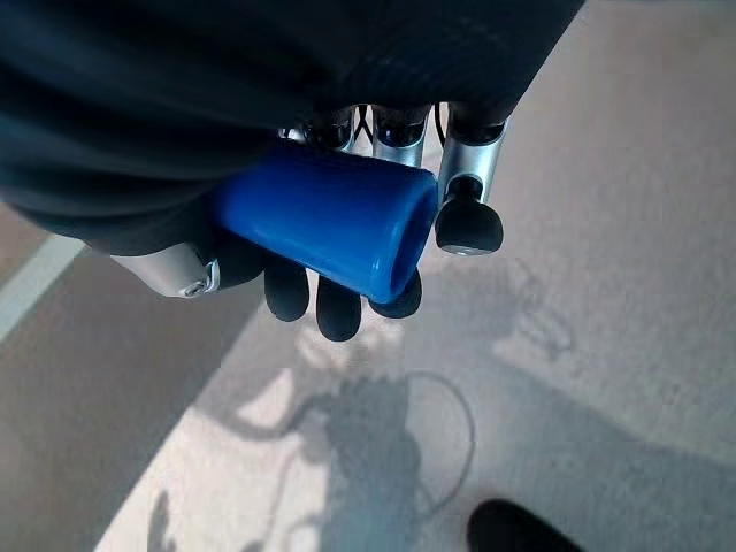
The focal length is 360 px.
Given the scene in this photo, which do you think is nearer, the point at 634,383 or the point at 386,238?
the point at 386,238

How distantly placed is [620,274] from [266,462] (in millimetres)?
475

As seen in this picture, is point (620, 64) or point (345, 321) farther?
point (620, 64)

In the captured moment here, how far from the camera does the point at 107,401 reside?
0.43 m

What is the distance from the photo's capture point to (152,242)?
8.0cm

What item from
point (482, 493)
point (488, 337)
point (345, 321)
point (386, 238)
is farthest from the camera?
point (488, 337)

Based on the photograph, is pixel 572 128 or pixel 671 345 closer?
pixel 671 345

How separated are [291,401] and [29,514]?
322 mm

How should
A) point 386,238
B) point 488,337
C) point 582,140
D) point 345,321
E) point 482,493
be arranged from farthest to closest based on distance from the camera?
point 582,140 → point 488,337 → point 482,493 → point 345,321 → point 386,238

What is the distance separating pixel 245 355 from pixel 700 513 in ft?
1.65

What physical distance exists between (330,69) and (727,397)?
20.95 inches

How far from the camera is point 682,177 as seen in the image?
471 millimetres

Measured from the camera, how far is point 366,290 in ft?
0.29

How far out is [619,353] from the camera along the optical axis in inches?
16.03

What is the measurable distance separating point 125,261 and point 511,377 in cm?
41.7

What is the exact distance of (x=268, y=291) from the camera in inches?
4.96

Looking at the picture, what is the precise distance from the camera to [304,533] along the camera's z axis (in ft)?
1.25

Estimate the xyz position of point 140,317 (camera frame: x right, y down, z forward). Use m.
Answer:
(-0.264, 0.032, 0.459)

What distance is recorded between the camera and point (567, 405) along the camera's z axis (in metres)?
0.39

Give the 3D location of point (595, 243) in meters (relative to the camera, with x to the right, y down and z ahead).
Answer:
(0.309, -0.062, 0.458)

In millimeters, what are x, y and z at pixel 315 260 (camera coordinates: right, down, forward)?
(-9, -8, 89)

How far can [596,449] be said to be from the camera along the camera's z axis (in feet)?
1.23

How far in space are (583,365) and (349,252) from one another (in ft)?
1.40
